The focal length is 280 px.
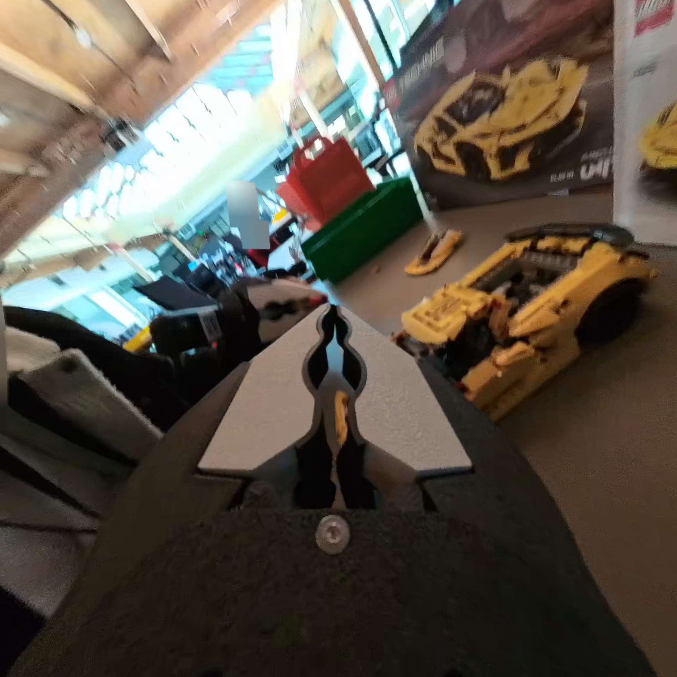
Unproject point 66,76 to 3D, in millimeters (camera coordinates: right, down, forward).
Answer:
(-3251, -3129, 3390)

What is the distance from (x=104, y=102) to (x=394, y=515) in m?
6.06

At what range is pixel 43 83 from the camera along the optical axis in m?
2.93

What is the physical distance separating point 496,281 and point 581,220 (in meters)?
0.16

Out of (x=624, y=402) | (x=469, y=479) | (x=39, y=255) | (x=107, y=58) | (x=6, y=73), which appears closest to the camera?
(x=469, y=479)

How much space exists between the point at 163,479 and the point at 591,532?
0.663ft

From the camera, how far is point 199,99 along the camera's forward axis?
492.0 centimetres

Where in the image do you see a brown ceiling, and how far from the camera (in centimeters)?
(110, 62), 363.4 centimeters

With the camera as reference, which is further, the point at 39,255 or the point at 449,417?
the point at 39,255

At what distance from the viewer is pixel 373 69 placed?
4.47 metres

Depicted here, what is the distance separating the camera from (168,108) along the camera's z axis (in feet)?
13.98

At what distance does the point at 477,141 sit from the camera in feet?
1.45

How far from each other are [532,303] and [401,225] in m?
0.50

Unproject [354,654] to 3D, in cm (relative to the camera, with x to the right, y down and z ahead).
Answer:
(0.2, 4.2, 3.8)

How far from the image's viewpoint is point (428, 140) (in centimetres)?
51.9

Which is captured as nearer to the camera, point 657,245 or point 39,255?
point 657,245

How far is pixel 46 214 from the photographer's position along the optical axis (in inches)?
164.11

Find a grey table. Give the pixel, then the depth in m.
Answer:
(571, 494), 0.162 m

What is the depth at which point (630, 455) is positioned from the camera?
0.523ft
